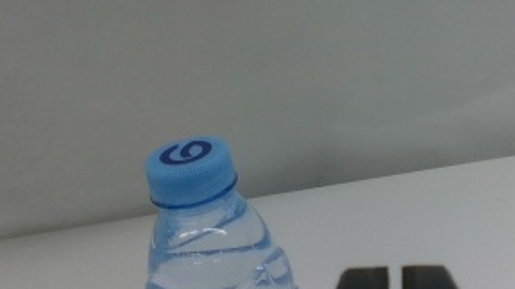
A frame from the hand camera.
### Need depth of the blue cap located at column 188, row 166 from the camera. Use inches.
I'd estimate 10.8 inches.

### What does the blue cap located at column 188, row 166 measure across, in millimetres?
Looks like 29 millimetres.

